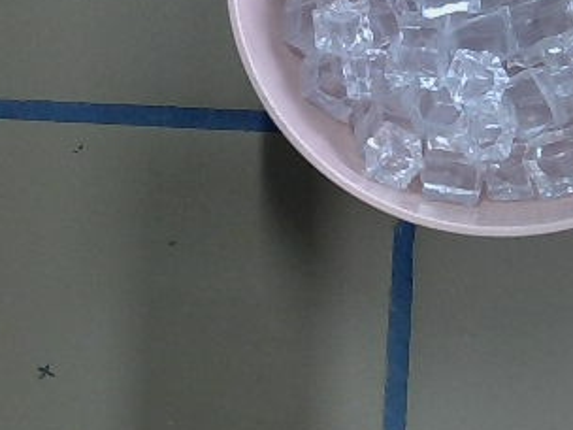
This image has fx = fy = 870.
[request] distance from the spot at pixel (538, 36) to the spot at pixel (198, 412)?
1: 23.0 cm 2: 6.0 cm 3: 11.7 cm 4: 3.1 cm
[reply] 1: 23.0 cm
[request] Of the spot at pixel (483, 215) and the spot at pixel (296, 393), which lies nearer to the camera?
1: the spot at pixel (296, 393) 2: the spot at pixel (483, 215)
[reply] 2: the spot at pixel (483, 215)
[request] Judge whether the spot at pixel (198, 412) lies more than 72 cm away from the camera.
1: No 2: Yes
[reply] 1: No
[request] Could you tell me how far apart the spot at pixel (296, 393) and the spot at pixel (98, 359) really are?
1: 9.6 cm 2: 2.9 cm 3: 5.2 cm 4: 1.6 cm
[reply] 1: 9.6 cm
